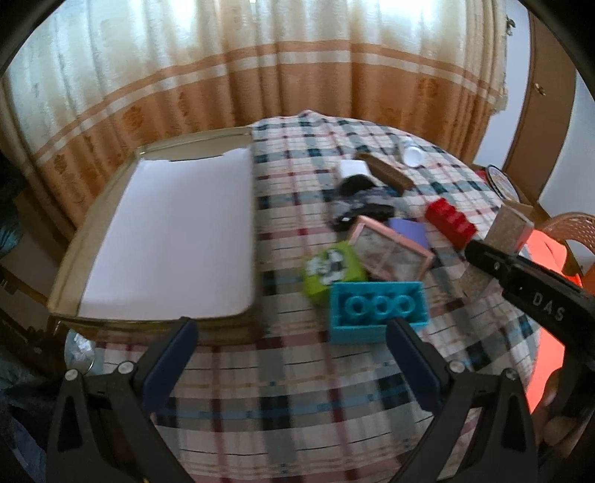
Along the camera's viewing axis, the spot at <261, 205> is 10 in out.
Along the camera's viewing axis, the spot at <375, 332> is 5 in out.
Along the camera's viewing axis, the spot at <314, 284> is 6 in out.
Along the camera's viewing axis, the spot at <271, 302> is 7 in out.
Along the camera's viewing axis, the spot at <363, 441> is 4 in out.
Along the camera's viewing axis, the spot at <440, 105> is 21 in out.
